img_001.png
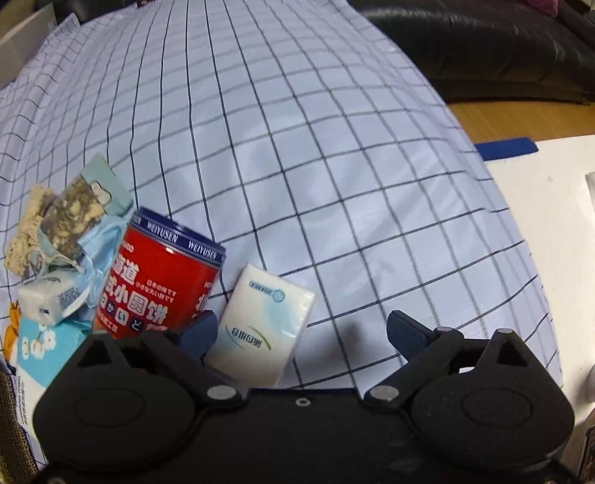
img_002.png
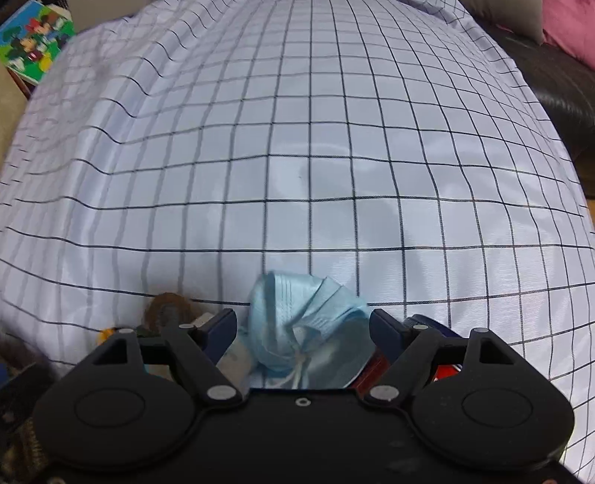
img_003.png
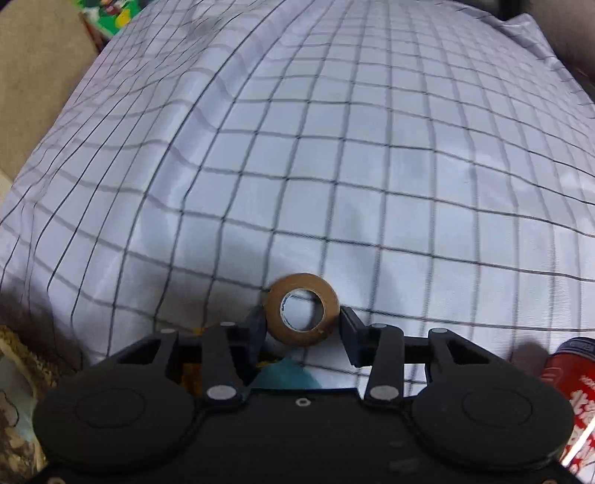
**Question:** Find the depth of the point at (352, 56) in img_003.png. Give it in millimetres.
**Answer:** It's roughly 229 millimetres from the lens.

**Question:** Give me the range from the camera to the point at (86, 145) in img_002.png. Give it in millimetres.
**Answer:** About 203 millimetres.

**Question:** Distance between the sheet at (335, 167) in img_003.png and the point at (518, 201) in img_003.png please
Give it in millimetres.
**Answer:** They're about 135 millimetres apart.

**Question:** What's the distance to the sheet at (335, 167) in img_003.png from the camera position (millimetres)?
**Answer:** About 174 millimetres.

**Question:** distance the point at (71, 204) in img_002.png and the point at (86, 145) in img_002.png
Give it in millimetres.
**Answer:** 65 millimetres

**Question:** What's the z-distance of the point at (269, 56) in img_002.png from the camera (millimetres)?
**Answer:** Roughly 280 millimetres from the viewpoint.

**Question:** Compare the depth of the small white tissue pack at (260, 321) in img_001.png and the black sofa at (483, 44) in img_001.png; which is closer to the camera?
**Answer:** The small white tissue pack, it seems.

